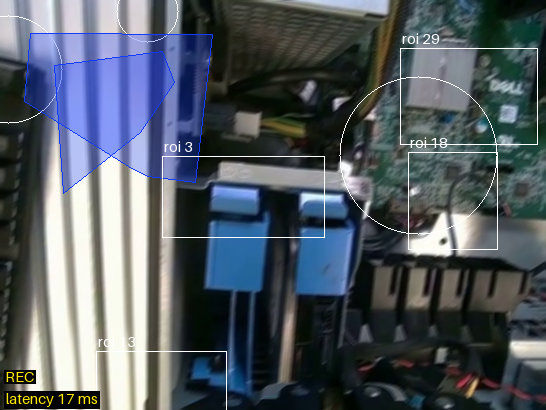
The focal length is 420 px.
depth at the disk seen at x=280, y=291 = 17.9 centimeters.
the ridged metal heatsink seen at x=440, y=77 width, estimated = 4.7 centimeters.
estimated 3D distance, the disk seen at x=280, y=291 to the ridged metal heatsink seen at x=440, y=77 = 19.3 centimeters.
